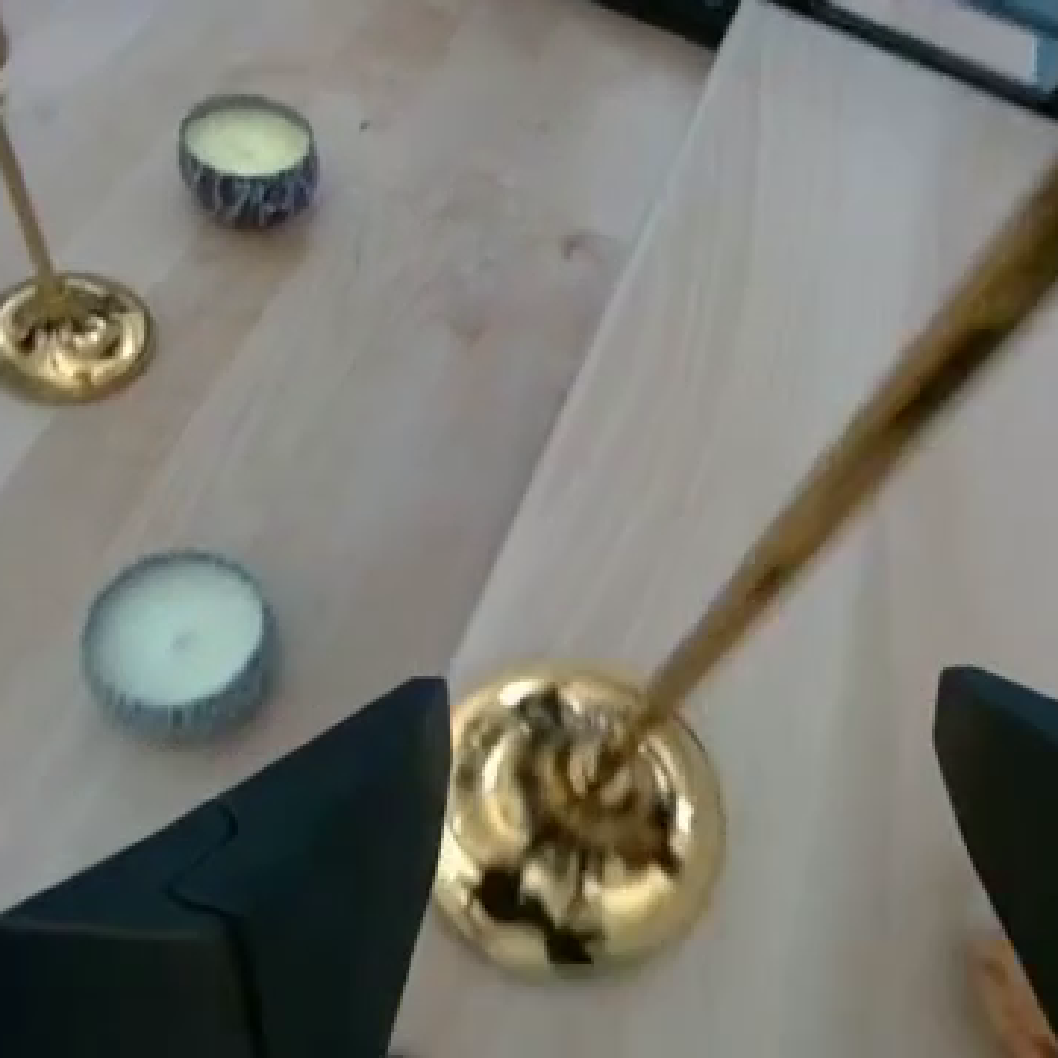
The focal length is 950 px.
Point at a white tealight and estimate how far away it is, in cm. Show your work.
Position in the image: (174, 630)
Opposite edges: (89, 633), (265, 633)
Size in the image = 265 − 89 = 176 px
Real size ≈ 5.7 cm
Depth = focal length × real size / size in the image = 950 × 5.7 / 176 = 30.8 cm
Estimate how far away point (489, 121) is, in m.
0.536
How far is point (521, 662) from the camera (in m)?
0.219
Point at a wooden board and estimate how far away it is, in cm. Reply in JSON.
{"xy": [1012, 568], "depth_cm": 26.8}
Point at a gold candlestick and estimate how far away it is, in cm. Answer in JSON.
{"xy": [66, 333], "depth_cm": 39.2}
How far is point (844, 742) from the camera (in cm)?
22.9
